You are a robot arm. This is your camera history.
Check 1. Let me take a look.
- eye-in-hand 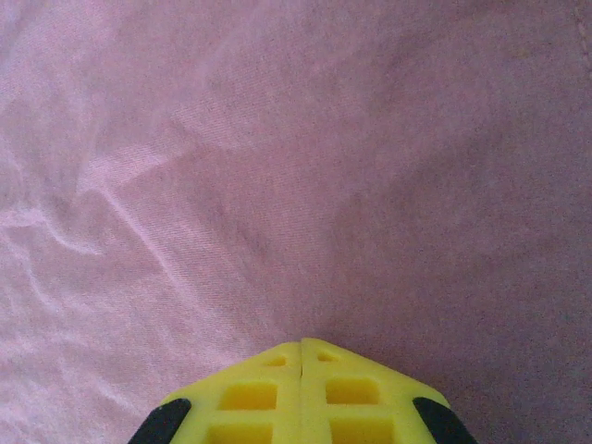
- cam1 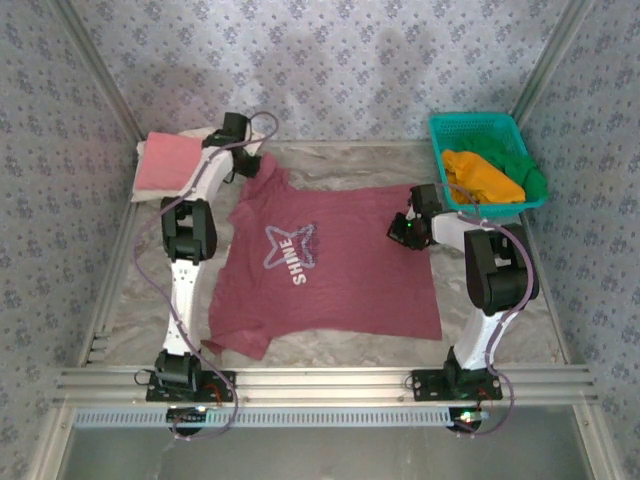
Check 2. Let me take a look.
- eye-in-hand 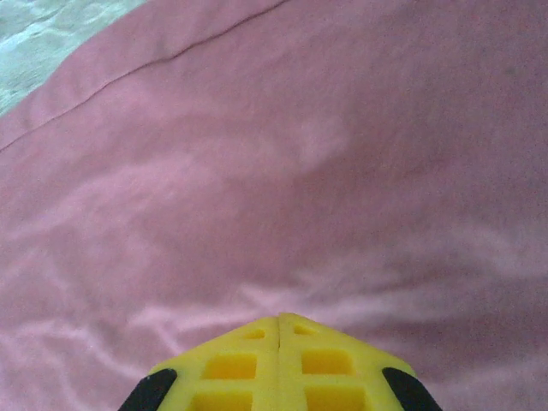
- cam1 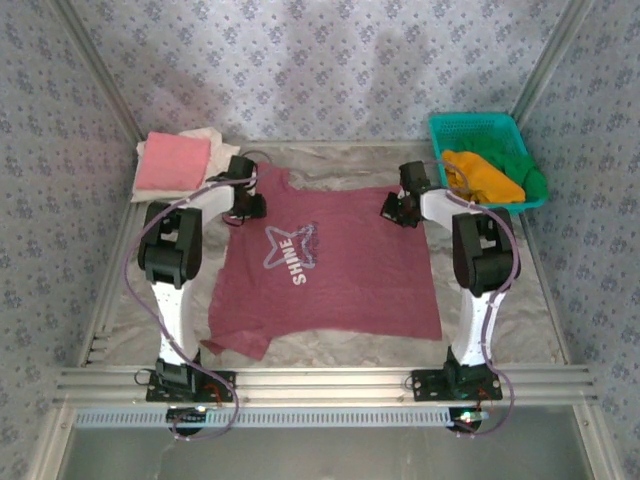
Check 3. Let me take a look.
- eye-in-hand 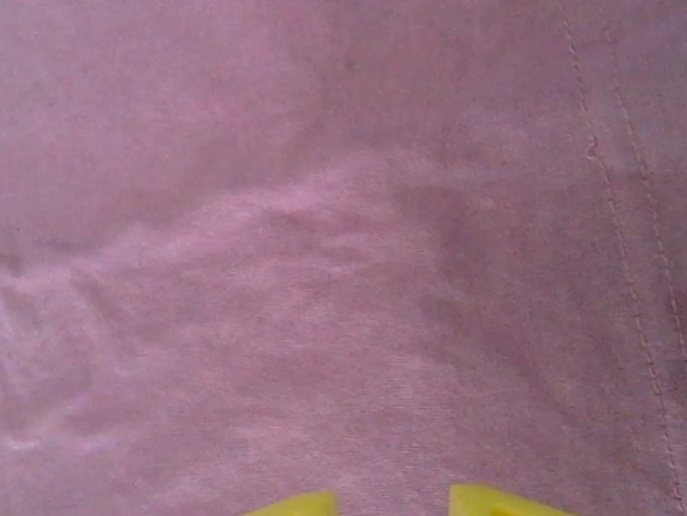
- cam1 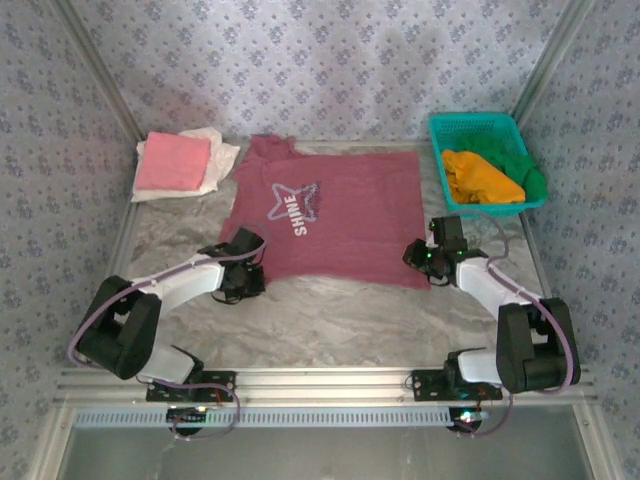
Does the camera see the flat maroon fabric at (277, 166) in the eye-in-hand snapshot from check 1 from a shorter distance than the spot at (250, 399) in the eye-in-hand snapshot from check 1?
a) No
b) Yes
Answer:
a) No
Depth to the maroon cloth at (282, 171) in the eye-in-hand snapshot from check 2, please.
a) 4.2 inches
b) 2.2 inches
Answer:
a) 4.2 inches
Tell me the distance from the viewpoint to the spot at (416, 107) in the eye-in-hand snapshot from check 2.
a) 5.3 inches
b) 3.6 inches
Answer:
b) 3.6 inches
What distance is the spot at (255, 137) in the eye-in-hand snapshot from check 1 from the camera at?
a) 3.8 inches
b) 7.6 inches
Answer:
a) 3.8 inches
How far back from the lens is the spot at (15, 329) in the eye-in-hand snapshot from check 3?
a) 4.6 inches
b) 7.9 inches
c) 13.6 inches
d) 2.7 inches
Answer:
b) 7.9 inches
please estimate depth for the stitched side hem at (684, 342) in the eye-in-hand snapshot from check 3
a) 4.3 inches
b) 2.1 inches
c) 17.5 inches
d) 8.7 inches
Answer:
a) 4.3 inches
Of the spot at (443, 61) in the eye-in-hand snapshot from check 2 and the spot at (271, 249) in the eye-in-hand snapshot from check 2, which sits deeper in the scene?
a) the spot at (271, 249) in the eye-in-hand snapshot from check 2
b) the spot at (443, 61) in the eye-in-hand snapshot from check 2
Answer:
a) the spot at (271, 249) in the eye-in-hand snapshot from check 2
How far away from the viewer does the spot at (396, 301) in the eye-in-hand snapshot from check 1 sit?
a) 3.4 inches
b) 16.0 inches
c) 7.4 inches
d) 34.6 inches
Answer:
a) 3.4 inches
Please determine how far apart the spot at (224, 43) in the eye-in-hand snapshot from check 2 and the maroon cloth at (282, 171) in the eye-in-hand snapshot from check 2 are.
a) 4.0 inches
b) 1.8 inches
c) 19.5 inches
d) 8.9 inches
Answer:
b) 1.8 inches
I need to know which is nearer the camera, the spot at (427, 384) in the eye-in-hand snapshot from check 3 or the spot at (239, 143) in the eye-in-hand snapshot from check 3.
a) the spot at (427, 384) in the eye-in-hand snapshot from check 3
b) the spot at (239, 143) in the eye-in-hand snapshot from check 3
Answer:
a) the spot at (427, 384) in the eye-in-hand snapshot from check 3
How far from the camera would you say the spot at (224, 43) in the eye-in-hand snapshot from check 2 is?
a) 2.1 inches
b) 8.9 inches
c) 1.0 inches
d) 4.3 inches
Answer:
d) 4.3 inches
